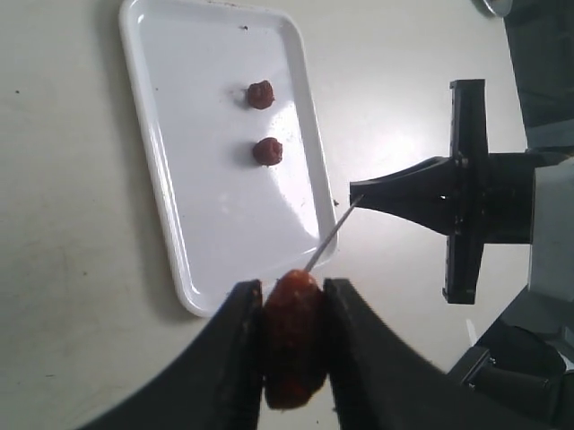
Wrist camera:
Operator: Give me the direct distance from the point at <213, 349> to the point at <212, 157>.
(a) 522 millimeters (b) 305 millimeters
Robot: b
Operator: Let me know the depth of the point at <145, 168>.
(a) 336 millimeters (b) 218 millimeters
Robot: a
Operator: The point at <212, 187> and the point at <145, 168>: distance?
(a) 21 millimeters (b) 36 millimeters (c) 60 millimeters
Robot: c
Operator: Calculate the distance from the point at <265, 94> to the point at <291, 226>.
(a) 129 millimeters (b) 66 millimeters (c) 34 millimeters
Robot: a
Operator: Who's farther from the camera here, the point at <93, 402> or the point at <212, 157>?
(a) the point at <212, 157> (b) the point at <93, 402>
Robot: a
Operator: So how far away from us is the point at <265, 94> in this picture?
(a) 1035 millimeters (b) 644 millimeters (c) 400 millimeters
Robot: c
